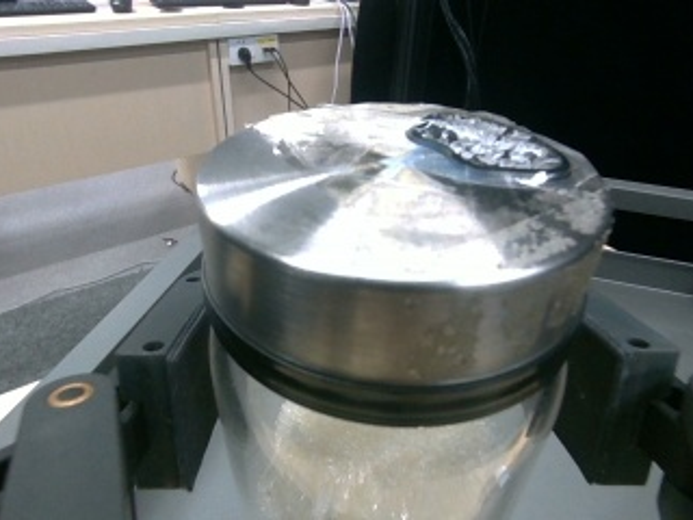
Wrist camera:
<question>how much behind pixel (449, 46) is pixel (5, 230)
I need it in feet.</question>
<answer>2.7 ft</answer>
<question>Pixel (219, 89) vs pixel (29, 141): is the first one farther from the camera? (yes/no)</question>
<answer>yes</answer>
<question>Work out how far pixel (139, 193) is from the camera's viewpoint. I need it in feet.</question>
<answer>7.5 ft</answer>
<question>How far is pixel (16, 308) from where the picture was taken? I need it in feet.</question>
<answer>5.1 ft</answer>
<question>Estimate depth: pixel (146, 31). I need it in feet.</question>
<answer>5.5 ft</answer>
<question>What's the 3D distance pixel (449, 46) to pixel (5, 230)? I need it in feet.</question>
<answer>6.3 ft</answer>
